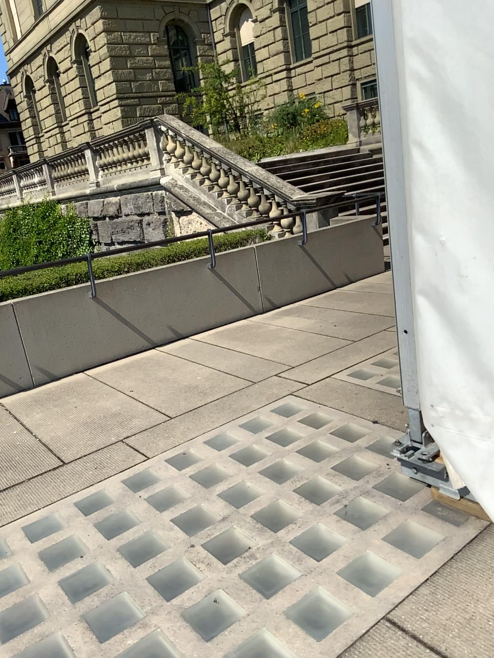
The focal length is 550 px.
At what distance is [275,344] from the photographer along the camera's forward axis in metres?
4.97

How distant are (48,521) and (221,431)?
1108 mm

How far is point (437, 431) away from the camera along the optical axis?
2.32m

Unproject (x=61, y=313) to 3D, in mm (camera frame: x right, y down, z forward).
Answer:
(-1657, -74, 4918)

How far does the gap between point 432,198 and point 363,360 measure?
2.29m

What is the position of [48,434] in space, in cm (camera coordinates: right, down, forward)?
(-133, 76, 370)

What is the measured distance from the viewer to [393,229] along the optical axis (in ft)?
7.41

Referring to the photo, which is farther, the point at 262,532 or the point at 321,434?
the point at 321,434

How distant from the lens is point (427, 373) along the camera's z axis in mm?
2289

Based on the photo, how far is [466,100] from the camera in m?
1.85

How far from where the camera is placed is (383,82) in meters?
2.06

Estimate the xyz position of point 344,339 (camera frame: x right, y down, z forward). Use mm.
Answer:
(869, 154, 4793)

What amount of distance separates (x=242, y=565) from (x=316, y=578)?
12.2 inches

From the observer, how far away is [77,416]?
394cm

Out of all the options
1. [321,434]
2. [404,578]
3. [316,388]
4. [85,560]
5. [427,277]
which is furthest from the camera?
[316,388]

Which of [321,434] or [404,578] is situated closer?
[404,578]

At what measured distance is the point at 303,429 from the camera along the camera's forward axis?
3.23m

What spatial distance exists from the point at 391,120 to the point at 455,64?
0.97 ft

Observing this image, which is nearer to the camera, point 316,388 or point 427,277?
point 427,277

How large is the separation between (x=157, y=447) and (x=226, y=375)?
119 cm

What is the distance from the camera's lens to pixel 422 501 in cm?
244

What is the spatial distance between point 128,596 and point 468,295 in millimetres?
1731

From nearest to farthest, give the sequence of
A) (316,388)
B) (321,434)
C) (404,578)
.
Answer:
(404,578) → (321,434) → (316,388)
